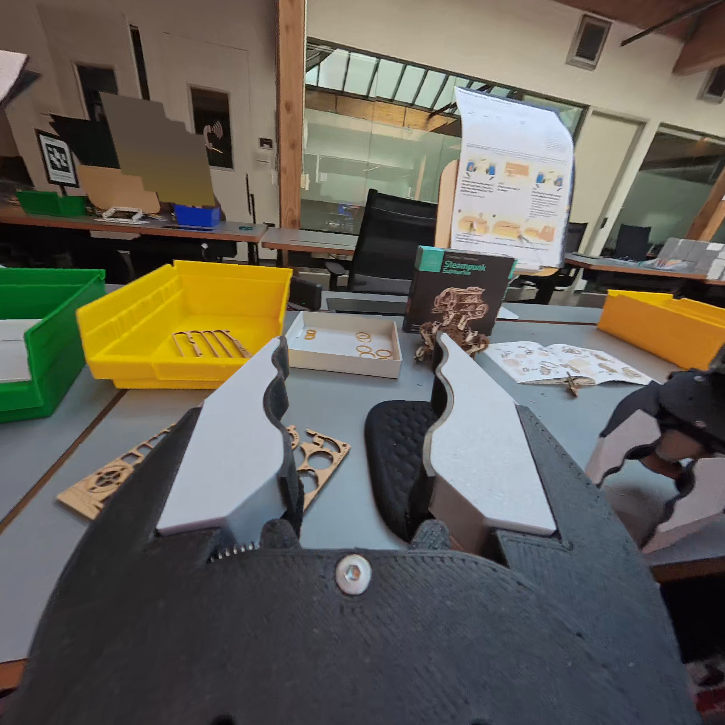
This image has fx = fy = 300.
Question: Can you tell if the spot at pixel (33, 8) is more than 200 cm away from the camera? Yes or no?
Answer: Yes

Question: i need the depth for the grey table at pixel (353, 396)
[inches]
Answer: The depth is 16.4 in.

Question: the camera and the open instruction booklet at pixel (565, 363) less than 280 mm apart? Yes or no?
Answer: No

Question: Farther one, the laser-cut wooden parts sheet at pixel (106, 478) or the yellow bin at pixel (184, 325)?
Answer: The more distant is the yellow bin.

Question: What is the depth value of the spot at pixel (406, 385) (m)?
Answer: I'd estimate 0.460 m.

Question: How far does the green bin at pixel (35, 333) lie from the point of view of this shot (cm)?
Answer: Close to 30.5 cm.

